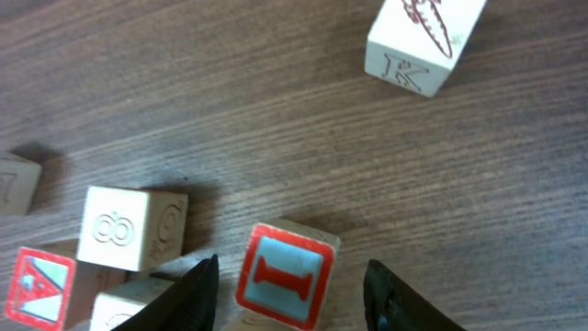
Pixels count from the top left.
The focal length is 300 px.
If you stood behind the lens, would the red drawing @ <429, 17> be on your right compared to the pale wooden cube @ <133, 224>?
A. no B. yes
B
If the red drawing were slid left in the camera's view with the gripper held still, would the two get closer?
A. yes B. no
A
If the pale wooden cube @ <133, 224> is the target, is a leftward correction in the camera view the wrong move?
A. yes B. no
B
